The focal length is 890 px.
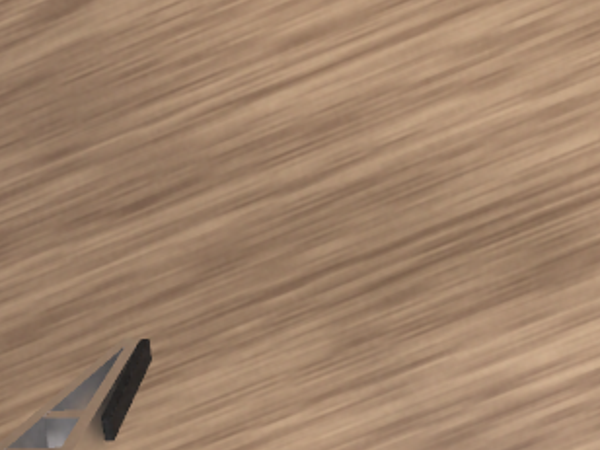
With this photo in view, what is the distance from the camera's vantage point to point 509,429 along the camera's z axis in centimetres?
22.0

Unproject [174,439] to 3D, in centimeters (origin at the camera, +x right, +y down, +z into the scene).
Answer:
(-3.2, 5.4, 22.9)

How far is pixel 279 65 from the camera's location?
22.2cm

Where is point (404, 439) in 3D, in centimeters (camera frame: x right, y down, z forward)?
(2.6, 5.4, 22.3)

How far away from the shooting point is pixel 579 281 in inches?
8.52

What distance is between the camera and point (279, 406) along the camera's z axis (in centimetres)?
22.6

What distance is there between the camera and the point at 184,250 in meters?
0.227

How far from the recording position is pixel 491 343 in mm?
219

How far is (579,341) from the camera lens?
0.217 meters

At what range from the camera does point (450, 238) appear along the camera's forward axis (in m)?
0.219

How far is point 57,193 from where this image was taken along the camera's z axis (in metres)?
0.230
